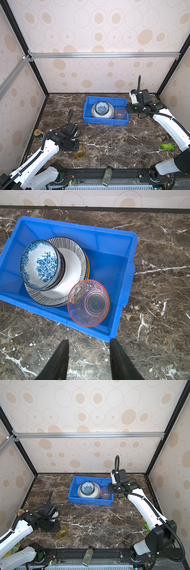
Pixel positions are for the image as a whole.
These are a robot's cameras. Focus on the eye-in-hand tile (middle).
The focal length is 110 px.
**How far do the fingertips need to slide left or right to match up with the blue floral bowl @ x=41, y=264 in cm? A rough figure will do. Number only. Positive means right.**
-14

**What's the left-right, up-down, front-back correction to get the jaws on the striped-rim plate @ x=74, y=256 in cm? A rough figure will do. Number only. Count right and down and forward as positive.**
[-4, -1, +28]

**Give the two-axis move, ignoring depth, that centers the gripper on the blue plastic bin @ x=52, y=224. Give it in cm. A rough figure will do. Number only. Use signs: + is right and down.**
[-10, -9]

